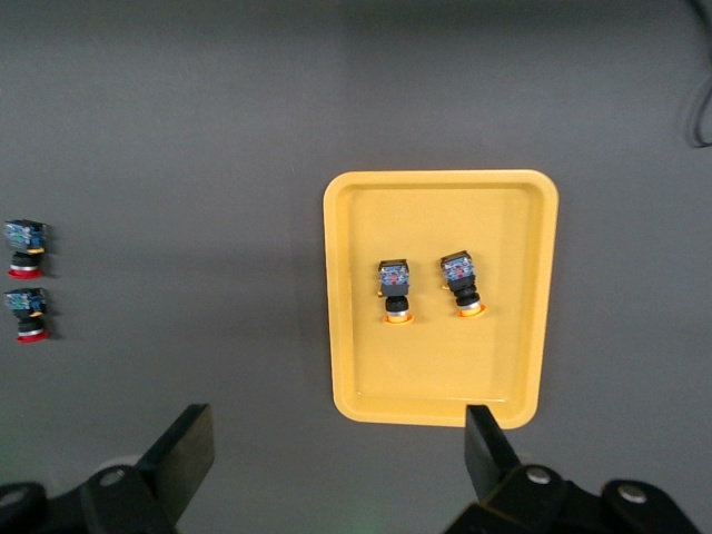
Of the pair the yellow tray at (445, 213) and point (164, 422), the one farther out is point (164, 422).
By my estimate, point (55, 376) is 67.3 centimeters from the camera.
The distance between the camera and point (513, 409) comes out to 57.4 centimeters.
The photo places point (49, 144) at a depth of 56.8 centimeters.
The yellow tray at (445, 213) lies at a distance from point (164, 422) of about 53.4 centimeters.
